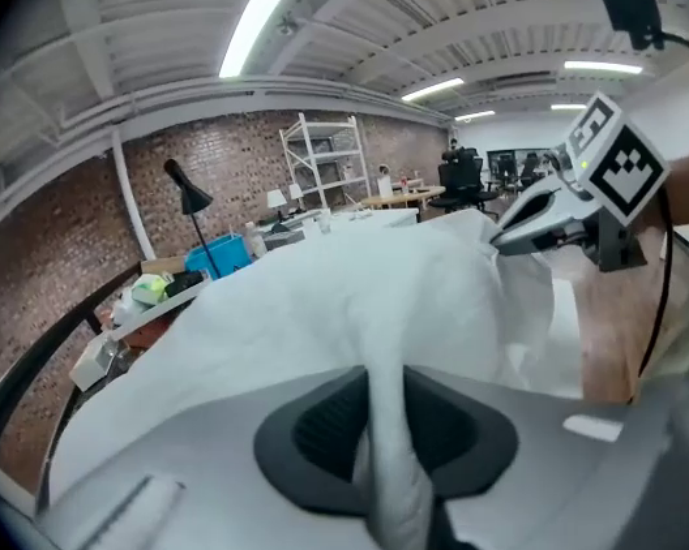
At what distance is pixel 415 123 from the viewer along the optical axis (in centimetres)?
446.5

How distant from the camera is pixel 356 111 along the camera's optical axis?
10.623 ft

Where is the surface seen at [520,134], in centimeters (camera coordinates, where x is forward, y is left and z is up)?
(378.0, -513.0, 433.6)

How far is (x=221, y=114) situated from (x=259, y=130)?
0.57 meters

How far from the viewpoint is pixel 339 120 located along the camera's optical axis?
123.47 inches

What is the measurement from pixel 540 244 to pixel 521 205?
58 millimetres

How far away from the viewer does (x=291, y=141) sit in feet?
8.88

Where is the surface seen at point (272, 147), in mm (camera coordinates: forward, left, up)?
(2576, 1106, 1840)

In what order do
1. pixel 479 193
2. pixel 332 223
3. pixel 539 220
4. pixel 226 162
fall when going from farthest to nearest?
pixel 479 193 → pixel 226 162 → pixel 332 223 → pixel 539 220

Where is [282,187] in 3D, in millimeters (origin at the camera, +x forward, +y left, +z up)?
(2816, 953, 1309)

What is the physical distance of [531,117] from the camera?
10.801 feet

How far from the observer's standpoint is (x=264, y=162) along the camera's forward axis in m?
2.56

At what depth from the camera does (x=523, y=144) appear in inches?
151.39

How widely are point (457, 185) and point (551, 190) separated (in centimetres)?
345.5

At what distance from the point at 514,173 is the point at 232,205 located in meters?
7.27

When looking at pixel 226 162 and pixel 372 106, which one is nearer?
pixel 226 162

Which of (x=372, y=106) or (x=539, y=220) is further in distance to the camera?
(x=372, y=106)

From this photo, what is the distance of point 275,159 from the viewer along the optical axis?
8.726ft

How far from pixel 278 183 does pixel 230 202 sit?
75.2 centimetres

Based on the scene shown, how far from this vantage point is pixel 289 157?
2.69 m

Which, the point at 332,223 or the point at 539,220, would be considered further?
the point at 332,223

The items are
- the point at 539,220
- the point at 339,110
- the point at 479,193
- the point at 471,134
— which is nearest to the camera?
the point at 539,220

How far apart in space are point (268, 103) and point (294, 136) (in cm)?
66.7
